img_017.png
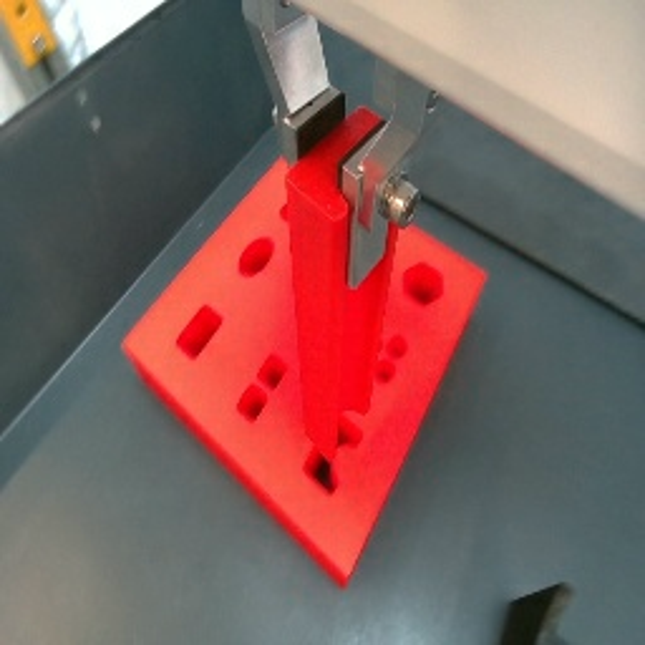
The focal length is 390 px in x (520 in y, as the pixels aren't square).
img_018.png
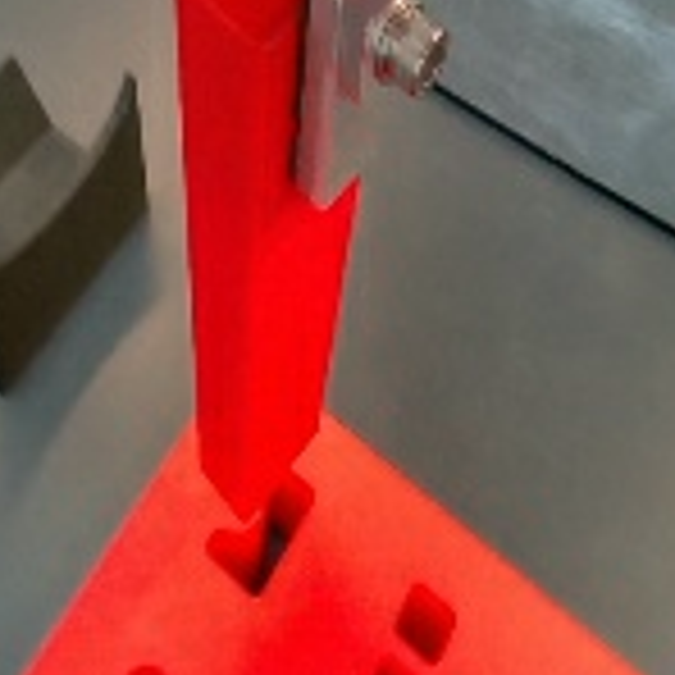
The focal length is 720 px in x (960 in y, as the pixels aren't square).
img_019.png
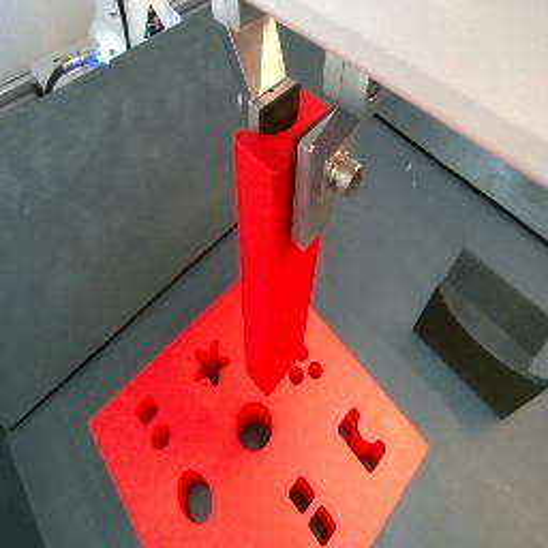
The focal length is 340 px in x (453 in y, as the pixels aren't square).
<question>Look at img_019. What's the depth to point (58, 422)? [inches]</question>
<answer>14.4 inches</answer>
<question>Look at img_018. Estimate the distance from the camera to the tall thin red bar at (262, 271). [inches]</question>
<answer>6.1 inches</answer>
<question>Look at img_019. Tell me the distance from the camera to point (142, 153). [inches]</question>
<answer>16.1 inches</answer>
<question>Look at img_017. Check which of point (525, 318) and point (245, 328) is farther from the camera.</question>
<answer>Point (525, 318)</answer>
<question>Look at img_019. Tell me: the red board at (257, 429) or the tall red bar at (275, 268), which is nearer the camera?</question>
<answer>The tall red bar</answer>
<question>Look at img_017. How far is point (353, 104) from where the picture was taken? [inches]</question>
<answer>18.8 inches</answer>
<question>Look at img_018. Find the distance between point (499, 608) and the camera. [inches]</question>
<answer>11.3 inches</answer>
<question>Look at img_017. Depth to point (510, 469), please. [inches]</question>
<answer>12.9 inches</answer>
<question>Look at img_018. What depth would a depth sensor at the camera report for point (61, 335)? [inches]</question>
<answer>14.5 inches</answer>
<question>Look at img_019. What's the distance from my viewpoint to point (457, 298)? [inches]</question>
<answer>17.1 inches</answer>
